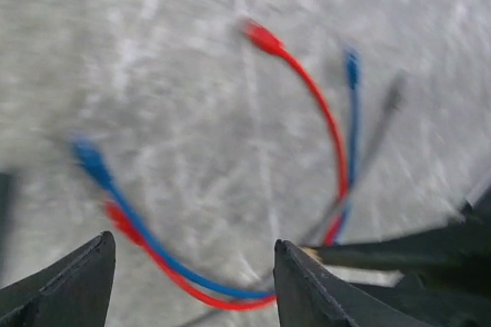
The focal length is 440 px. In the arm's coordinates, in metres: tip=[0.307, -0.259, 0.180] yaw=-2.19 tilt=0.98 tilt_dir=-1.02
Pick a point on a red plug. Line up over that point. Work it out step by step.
Red plug: at (260, 35)
Going straight down, the gripper lands at: (79, 219)
Error right in the picture ≈ 0.135 m
Error up in the picture ≈ 0.144 m
Picture right, in the arm's axes = (cos(yaw), sin(yaw)) = (cos(-2.19), sin(-2.19)) = (-0.580, -0.814)
Picture up, in the arm's axes = (-sin(yaw), cos(yaw)) = (0.814, -0.580)
Move = error right × picture right + error up × picture up = 0.135 × (-0.580, -0.814) + 0.144 × (0.814, -0.580) = (0.039, -0.193) m
New position = tip + move = (0.307, -0.259) + (0.039, -0.193) = (0.346, -0.452) m
Distance to move = √(0.039² + (-0.193)²) = 0.197 m
Lined up already (within 0.02 m)? 0.197 ≥ 0.02, so no
